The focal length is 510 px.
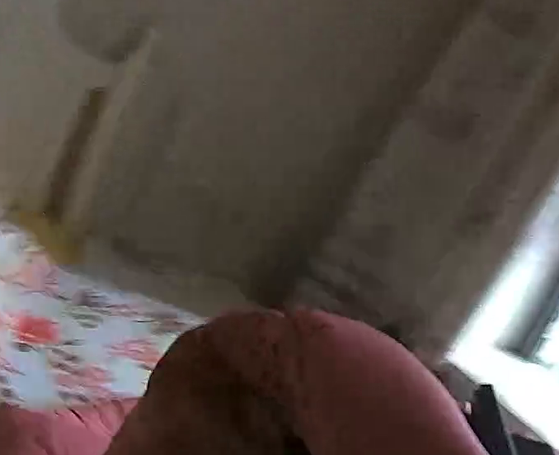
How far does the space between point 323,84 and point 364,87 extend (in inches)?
5.20

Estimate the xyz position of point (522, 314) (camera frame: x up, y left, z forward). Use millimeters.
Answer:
(-246, -694, 1329)

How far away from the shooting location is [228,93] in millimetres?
1403

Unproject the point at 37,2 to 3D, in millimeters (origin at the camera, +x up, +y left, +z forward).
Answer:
(590, 675, 1149)

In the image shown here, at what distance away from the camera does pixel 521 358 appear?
4.256 feet

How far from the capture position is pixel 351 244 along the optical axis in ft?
4.48

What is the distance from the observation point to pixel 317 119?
150.2 cm

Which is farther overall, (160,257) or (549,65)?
(160,257)

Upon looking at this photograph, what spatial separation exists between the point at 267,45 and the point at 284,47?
0.05m

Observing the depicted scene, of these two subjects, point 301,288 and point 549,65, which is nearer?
point 549,65

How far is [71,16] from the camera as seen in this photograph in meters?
1.19

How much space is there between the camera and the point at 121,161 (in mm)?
1349

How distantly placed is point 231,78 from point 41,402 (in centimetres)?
111.5

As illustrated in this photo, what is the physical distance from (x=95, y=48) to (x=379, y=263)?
0.96 m

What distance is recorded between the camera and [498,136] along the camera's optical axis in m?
1.16

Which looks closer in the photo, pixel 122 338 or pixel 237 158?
pixel 122 338

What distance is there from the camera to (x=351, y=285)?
1.34 meters
